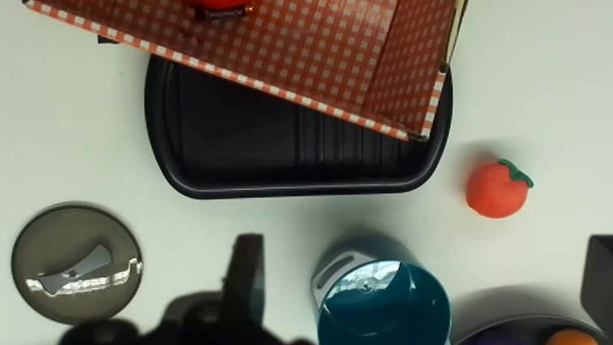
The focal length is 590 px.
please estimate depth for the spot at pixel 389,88 Roughly 0.461m from the viewpoint.
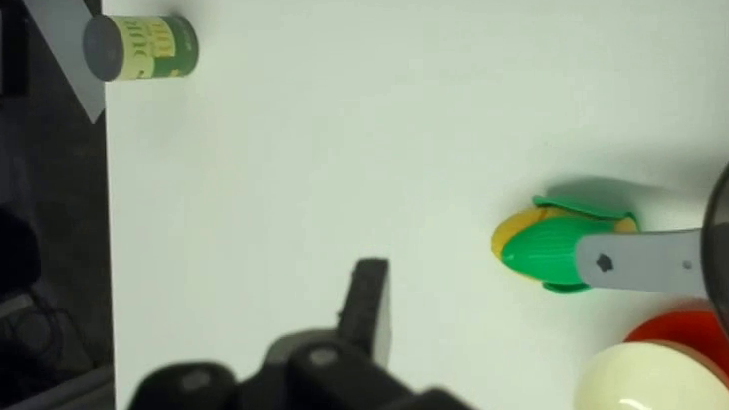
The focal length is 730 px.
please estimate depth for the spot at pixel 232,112 Roughly 0.539m from the viewpoint.
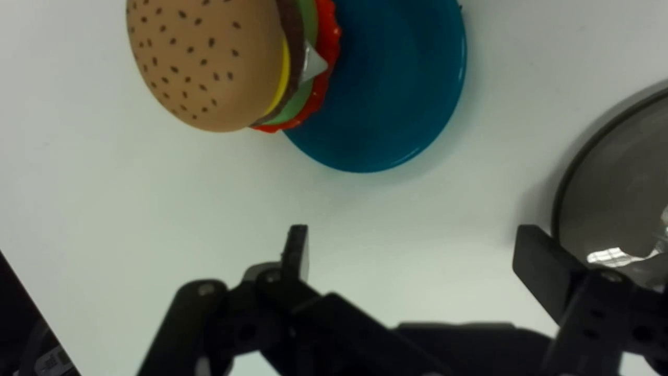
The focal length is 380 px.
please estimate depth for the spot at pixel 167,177 Roughly 0.259m from the viewpoint.
